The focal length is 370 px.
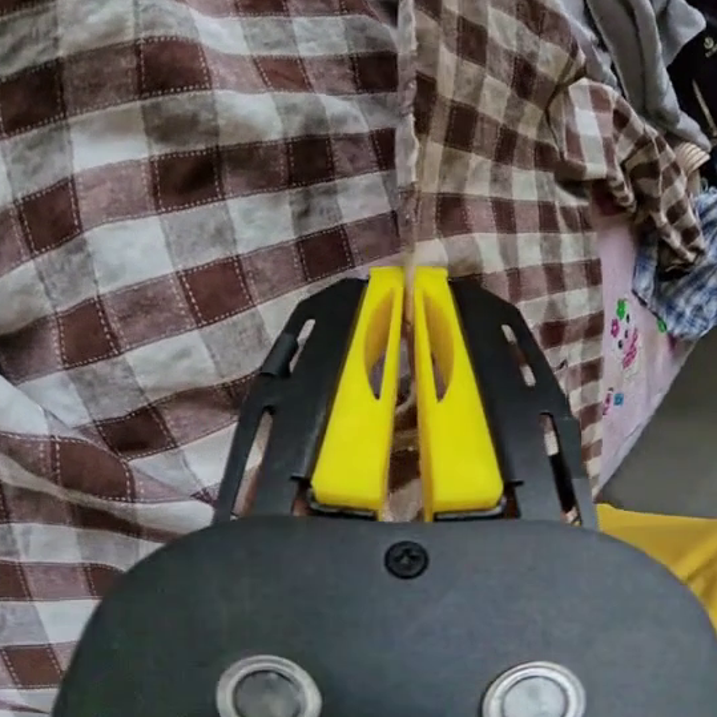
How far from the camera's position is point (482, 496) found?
0.067 metres

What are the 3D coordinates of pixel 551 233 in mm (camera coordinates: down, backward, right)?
(-113, -308, 182)

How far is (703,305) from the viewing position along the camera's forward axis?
0.582 meters

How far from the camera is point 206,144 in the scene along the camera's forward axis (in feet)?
0.526

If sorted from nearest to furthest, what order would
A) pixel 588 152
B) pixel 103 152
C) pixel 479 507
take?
1. pixel 479 507
2. pixel 103 152
3. pixel 588 152

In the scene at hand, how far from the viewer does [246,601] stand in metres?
0.050

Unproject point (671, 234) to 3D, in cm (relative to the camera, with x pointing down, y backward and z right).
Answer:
(-17.2, -43.5, 49.3)

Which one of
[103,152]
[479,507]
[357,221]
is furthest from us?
[357,221]

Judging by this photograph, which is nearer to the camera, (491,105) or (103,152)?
(103,152)

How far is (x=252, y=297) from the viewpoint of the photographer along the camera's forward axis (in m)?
0.187

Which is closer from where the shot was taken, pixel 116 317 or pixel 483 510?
pixel 483 510

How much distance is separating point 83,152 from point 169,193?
4.9 centimetres

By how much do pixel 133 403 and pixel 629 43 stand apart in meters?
0.650

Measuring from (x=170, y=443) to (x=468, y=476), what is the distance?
0.538ft

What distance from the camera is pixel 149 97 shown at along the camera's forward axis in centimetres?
13.8

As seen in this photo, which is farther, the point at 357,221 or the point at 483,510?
the point at 357,221

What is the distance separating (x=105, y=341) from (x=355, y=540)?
0.159 metres

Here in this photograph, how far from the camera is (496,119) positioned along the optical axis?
0.239 meters

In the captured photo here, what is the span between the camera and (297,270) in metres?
0.200

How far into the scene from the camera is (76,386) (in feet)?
0.506

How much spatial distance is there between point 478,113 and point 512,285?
140 millimetres

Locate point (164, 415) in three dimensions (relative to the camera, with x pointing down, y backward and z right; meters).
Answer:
(0.032, -0.177, -0.097)

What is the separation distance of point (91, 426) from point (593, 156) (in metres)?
0.470
